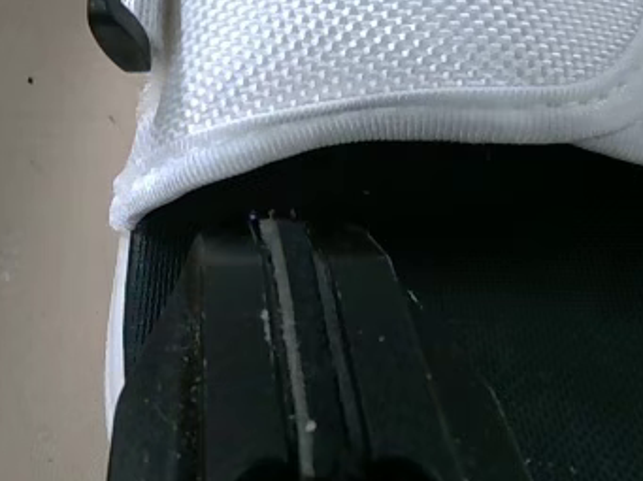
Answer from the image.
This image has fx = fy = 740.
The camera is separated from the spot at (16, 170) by 13.5 centimeters.
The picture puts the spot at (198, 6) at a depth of 9.3 centimeters.
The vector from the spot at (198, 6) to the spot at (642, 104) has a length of 5.7 centimeters.
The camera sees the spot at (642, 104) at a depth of 9.8 centimeters.
